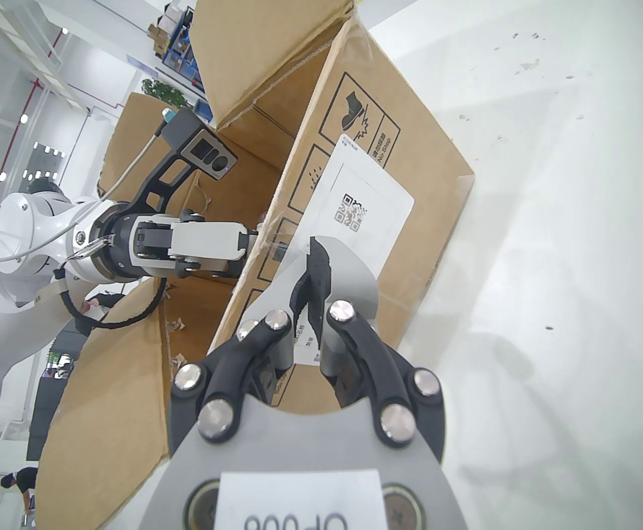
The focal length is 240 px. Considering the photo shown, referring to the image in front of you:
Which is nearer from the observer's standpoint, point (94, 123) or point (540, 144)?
point (540, 144)

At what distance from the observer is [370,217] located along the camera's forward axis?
14.7cm

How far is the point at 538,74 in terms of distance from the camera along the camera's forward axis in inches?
7.02

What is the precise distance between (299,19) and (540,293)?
0.227 metres

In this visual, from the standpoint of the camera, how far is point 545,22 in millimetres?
181

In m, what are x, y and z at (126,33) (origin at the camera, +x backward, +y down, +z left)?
(-4.021, -4.094, 3.502)

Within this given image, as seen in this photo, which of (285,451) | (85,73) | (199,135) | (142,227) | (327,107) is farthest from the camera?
(85,73)

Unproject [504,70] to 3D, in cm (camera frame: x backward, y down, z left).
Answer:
(-20.2, -16.8, -17.5)

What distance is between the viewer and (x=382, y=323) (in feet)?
0.600

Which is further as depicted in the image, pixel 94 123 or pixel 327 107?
pixel 94 123

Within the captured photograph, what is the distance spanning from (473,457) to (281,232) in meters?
0.188

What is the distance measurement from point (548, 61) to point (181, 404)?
32.4 cm

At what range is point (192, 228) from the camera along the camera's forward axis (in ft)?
0.445

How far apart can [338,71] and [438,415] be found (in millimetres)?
140

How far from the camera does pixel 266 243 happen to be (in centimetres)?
11.8

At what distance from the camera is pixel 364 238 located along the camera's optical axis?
0.149m

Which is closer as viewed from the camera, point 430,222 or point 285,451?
point 285,451

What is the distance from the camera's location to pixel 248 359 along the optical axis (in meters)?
0.071

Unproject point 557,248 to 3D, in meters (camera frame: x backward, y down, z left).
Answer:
(-0.143, -0.003, -0.157)

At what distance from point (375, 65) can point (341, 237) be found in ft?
0.298

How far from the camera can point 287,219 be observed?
0.390 ft

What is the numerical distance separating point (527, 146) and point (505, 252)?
0.284ft

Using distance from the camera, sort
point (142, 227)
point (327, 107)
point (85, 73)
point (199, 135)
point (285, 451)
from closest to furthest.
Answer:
point (285, 451) < point (327, 107) < point (142, 227) < point (199, 135) < point (85, 73)
